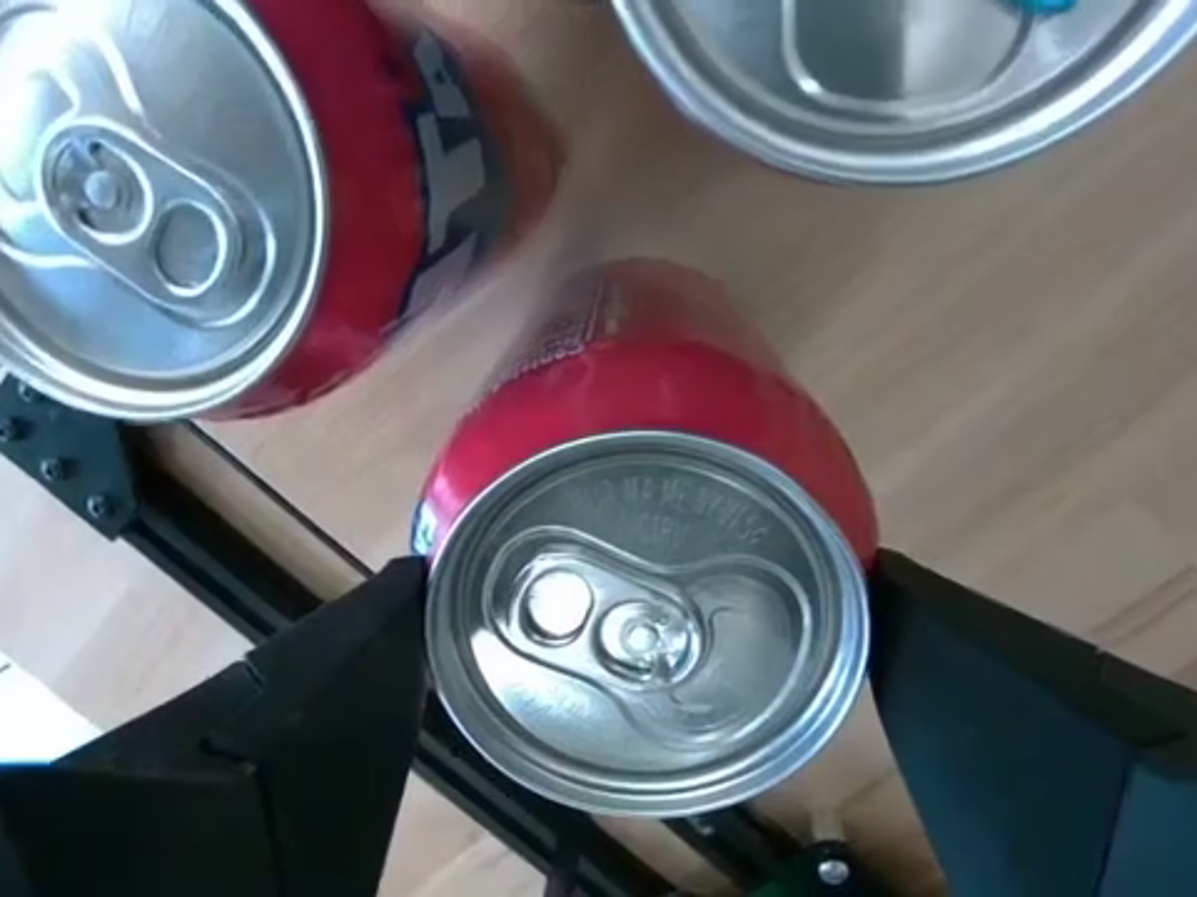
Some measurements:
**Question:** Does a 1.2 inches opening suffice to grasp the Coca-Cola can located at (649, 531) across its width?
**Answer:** No.

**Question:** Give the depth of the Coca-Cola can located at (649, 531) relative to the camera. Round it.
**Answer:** The range from the camera to the Coca-Cola can located at (649, 531) is 4 inches.

